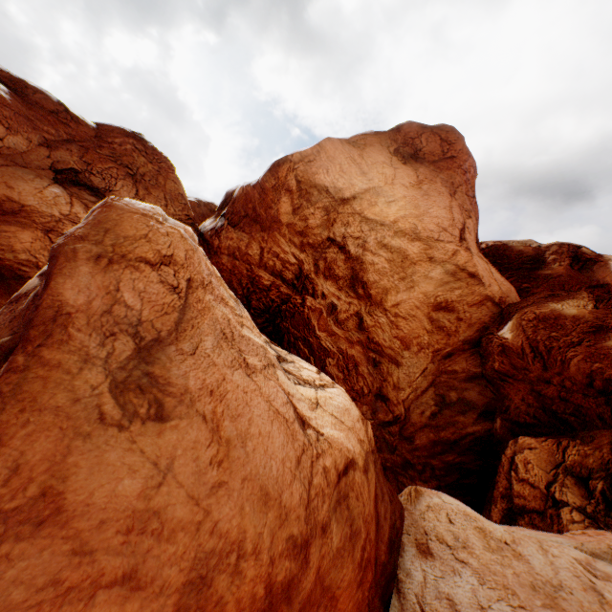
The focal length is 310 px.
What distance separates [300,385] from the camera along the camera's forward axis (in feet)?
24.3

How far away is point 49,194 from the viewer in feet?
44.4

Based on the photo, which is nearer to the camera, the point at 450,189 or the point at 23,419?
the point at 23,419

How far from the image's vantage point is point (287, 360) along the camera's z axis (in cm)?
846

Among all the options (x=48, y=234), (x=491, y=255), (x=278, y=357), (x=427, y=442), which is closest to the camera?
(x=278, y=357)

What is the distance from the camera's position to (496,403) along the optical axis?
52.0 ft

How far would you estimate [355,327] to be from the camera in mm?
17109

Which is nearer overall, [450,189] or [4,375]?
[4,375]

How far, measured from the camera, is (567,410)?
13.7 metres

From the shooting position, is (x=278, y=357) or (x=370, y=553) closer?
(x=370, y=553)

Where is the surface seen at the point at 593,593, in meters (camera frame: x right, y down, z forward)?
(4.82, 4.82, 5.13)

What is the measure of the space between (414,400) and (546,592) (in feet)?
34.6

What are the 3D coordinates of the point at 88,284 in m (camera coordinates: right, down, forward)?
(-3.06, -0.30, 4.30)

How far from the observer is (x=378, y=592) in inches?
253

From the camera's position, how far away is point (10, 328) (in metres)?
5.03

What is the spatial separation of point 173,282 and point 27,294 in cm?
270

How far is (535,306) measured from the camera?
1473 cm

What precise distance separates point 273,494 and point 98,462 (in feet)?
7.67

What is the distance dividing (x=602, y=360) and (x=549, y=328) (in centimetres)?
218

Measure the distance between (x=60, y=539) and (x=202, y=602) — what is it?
1.65 meters

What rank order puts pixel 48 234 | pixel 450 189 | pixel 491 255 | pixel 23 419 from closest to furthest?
1. pixel 23 419
2. pixel 48 234
3. pixel 450 189
4. pixel 491 255

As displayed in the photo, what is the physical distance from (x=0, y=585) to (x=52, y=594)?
40 centimetres

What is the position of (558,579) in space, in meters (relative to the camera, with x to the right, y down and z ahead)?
(4.54, 4.92, 5.50)
